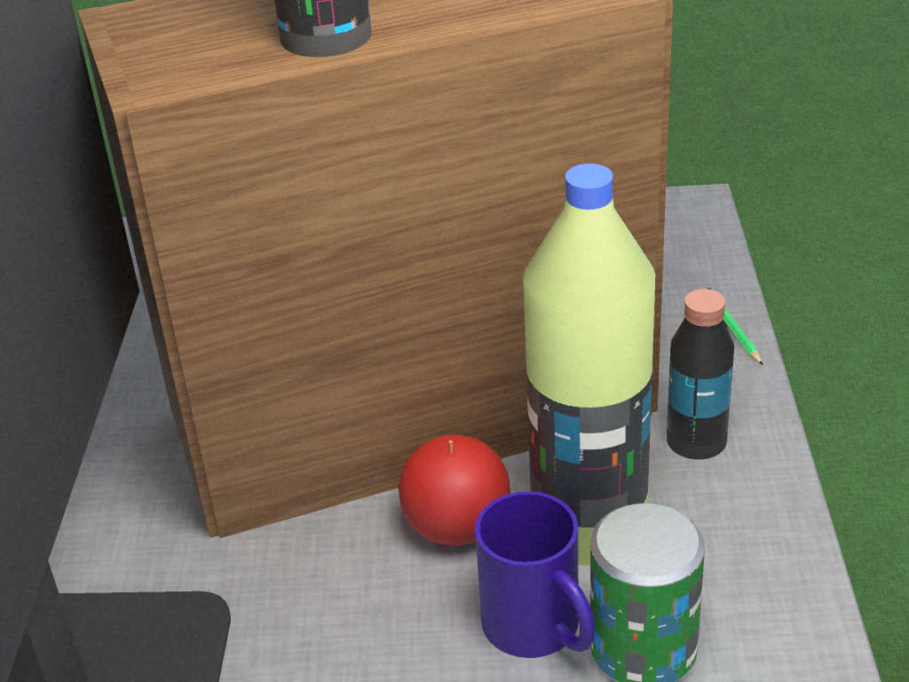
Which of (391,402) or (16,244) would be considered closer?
(16,244)

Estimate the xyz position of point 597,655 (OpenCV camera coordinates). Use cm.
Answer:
(9.8, 21.5, 99.5)

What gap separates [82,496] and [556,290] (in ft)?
1.50

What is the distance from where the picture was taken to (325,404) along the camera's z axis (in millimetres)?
1084

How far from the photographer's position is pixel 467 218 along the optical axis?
1.03 meters

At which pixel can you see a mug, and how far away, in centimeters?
[534,590], 97.3 centimeters

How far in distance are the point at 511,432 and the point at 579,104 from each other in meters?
0.29

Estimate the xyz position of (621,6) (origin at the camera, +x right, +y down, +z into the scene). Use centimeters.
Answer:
(11.2, -22.4, 97.4)

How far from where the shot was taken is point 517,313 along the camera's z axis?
1.10 metres

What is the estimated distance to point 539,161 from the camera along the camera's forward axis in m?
1.02

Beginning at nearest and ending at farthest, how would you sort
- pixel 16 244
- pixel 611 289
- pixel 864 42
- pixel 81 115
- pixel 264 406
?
pixel 16 244 → pixel 611 289 → pixel 81 115 → pixel 264 406 → pixel 864 42

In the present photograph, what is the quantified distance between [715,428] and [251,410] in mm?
365

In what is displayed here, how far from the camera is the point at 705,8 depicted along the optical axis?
11.357 ft

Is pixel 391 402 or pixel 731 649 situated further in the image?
pixel 391 402

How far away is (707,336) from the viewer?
1.10 m

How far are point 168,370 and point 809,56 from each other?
2466 mm

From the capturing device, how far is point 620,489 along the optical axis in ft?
3.41

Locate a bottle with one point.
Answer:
[589,357]

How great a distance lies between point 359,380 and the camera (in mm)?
1082
